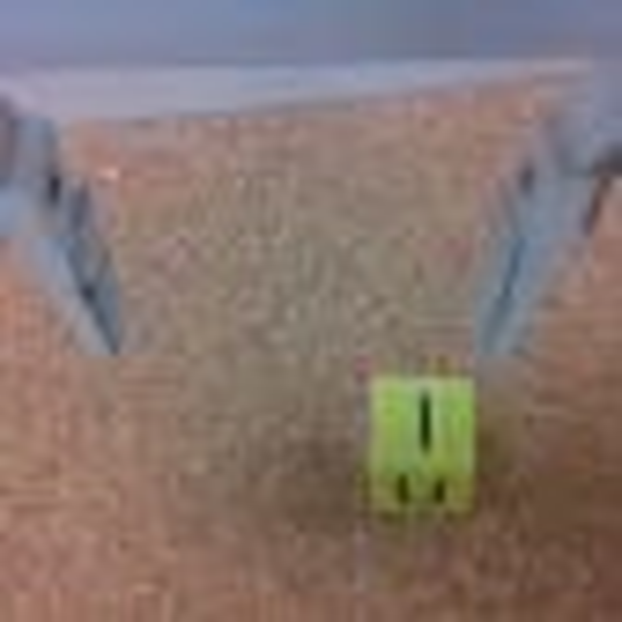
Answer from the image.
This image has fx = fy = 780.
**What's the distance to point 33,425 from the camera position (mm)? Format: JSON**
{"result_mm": 302}

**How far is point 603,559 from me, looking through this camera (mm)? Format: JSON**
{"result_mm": 259}

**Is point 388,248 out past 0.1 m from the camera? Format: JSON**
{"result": true}

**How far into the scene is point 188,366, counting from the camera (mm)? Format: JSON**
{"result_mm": 314}

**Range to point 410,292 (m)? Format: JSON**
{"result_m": 0.330}

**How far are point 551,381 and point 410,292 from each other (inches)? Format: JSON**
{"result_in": 2.7}

